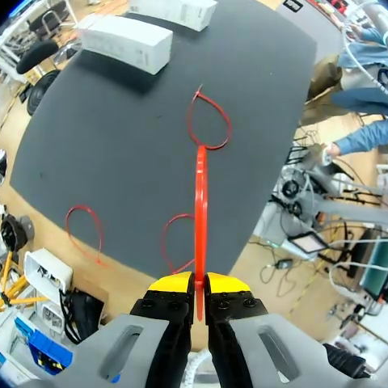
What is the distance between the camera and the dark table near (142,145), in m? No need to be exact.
approximately 0.34 m
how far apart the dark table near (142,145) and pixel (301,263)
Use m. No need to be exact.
approximately 1.76 m
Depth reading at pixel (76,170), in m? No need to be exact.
approximately 0.32 m
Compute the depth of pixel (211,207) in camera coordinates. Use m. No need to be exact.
approximately 0.38 m
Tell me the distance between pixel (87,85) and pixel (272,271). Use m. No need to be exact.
approximately 1.70 m
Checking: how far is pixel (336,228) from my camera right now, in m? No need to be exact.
approximately 1.34 m
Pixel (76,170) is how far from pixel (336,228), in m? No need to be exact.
approximately 2.09 m
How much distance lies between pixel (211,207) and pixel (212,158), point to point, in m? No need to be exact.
approximately 0.11 m
